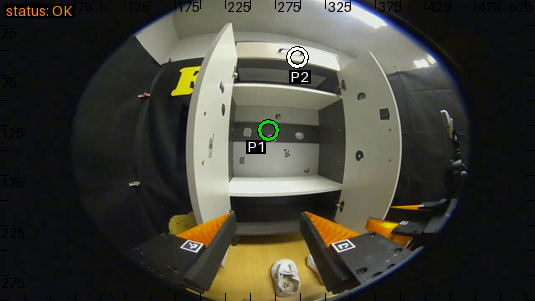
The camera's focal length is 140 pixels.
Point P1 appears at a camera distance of 0.724 meters.
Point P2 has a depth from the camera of 0.443 meters.
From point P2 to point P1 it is 0.465 meters.
